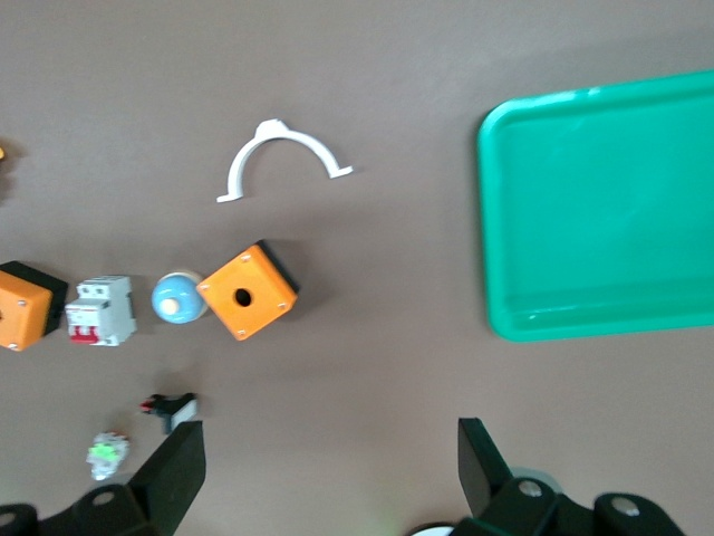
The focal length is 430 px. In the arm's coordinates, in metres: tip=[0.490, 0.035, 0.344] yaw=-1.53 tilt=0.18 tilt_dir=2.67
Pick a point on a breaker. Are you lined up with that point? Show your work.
Breaker: at (100, 318)
Spot straight below the gripper: (374, 238)
Error right in the picture ≈ -0.306 m
Error up in the picture ≈ -0.082 m
Picture right, in the arm's axes = (cos(yaw), sin(yaw)) = (cos(-1.53), sin(-1.53)) = (0.041, -0.999)
Picture up, in the arm's axes = (-sin(yaw), cos(yaw)) = (0.999, 0.041)
Move = error right * picture right + error up * picture up = -0.306 * (0.041, -0.999) + (-0.082) * (0.999, 0.041) = (-0.094, 0.302) m
Goal = tip + move = (0.490, 0.035) + (-0.094, 0.302) = (0.396, 0.337) m
Distance to move = sqrt((-0.094)^2 + 0.302^2) = 0.316 m
Lined up (within 0.02 m)? 0.316 >= 0.02, so no
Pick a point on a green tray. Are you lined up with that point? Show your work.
Green tray: at (598, 173)
Spot straight below the gripper: (374, 238)
Error right in the picture ≈ 0.241 m
Error up in the picture ≈ 0.074 m
Picture right, in the arm's axes = (cos(yaw), sin(yaw)) = (cos(-1.53), sin(-1.53)) = (0.041, -0.999)
Picture up, in the arm's axes = (-sin(yaw), cos(yaw)) = (0.999, 0.041)
Move = error right * picture right + error up * picture up = 0.241 * (0.041, -0.999) + 0.074 * (0.999, 0.041) = (0.084, -0.238) m
Goal = tip + move = (0.490, 0.035) + (0.084, -0.238) = (0.574, -0.203) m
Distance to move = sqrt(0.084^2 + (-0.238)^2) = 0.252 m
Lined up (within 0.02 m)? 0.252 >= 0.02, so no
